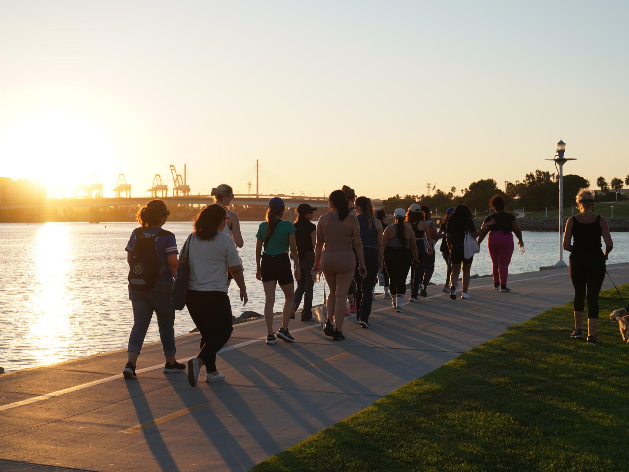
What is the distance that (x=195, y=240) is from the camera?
6193 mm

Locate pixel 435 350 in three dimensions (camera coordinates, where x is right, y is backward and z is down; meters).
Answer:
(1.39, -7.65, 1.32)

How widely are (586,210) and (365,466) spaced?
193 inches

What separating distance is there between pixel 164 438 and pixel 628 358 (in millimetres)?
4815

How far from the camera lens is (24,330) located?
15.6 m

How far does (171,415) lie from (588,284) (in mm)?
5033

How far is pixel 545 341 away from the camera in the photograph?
25.6ft

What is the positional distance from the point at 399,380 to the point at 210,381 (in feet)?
5.82

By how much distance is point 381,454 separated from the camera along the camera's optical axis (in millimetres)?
4171

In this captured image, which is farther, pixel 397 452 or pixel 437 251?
pixel 437 251

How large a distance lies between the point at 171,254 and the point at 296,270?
4028mm

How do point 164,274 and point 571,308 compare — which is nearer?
point 164,274

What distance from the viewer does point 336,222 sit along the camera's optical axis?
8286 mm

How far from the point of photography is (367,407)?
5.31 m

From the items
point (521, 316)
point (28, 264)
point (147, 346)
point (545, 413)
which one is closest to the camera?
point (545, 413)

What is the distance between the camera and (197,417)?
5117mm

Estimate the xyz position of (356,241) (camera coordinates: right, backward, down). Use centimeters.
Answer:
(53, -834, 7)

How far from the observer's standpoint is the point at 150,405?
5.47 meters

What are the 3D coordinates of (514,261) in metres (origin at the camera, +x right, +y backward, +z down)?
(12.05, -39.95, 1.56)

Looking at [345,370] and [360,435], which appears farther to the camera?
[345,370]

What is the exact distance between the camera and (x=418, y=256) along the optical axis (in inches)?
481

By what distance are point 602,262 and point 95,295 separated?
2052cm

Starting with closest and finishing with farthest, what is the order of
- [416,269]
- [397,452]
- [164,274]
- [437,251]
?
[397,452], [164,274], [416,269], [437,251]
